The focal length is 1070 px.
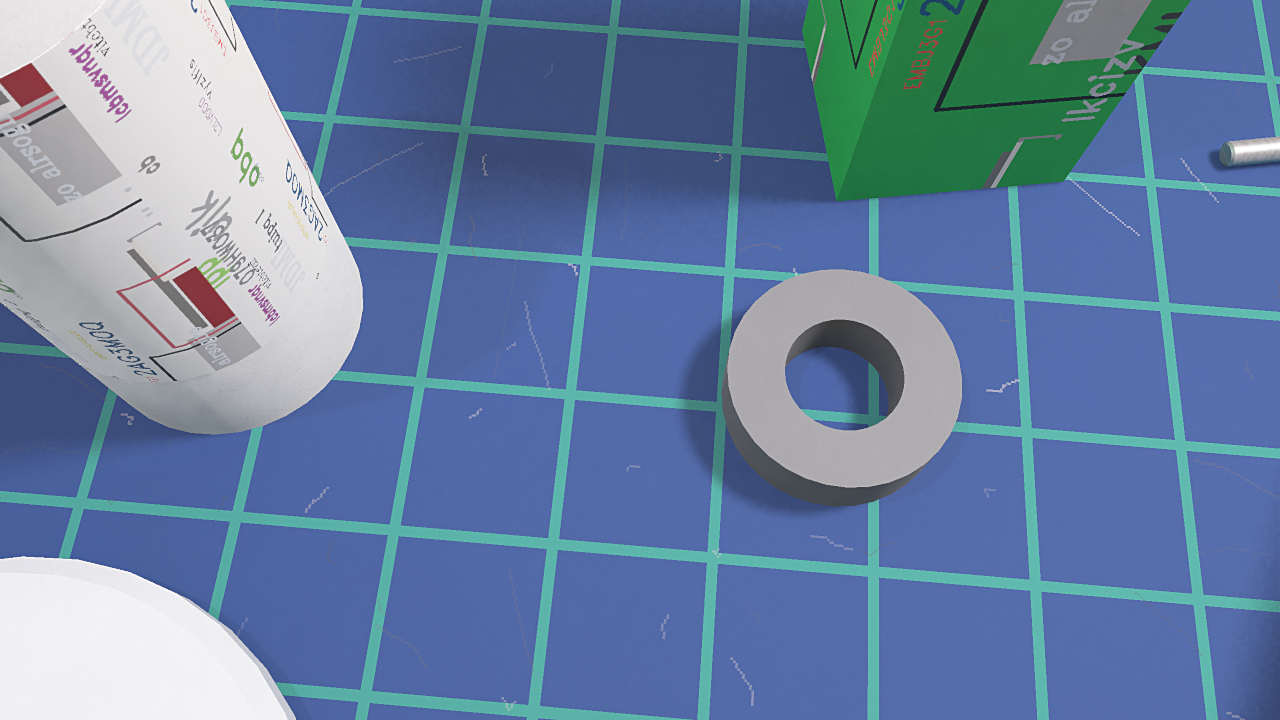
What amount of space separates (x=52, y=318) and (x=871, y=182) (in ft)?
0.718

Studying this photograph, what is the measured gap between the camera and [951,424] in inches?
11.00

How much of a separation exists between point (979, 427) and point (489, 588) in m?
0.142

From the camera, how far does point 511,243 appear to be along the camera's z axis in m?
0.320

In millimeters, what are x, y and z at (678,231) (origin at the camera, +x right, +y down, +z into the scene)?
(12, -39, 322)

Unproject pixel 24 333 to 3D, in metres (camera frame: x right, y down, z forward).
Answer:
(-0.178, -0.008, 0.307)

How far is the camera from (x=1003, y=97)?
28.4 cm

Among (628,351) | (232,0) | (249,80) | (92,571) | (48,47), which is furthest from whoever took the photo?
(232,0)

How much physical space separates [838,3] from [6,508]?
0.880 feet

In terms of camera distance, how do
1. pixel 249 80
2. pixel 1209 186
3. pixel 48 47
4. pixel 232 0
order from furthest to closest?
1. pixel 232 0
2. pixel 1209 186
3. pixel 249 80
4. pixel 48 47

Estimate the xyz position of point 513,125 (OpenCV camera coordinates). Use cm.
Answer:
(-4.0, -7.4, 33.6)

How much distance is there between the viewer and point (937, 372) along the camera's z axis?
28.5cm

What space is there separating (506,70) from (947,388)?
0.172 metres

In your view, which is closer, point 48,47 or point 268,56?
point 48,47

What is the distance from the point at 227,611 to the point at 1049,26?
25.4 centimetres

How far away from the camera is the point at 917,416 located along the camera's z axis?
0.919ft

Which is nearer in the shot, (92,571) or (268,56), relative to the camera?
(92,571)

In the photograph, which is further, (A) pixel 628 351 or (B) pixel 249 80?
(A) pixel 628 351

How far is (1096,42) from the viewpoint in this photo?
266 millimetres

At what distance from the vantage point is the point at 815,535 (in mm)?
287

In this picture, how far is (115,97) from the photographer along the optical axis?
0.178 metres

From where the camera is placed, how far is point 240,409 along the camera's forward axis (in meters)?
0.284

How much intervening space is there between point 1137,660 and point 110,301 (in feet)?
0.854
